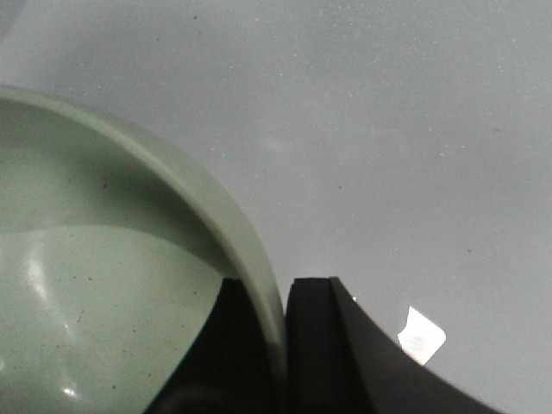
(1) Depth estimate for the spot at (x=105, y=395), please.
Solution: 6.0 inches
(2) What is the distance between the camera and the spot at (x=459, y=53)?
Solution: 6.1 inches
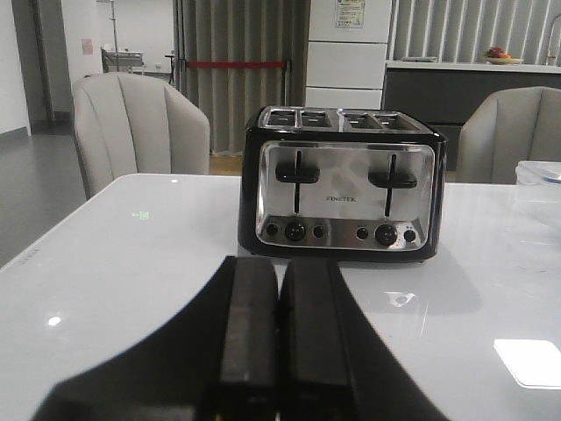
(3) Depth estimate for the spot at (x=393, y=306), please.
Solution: 18.9 inches
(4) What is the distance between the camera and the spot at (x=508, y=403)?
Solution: 13.9 inches
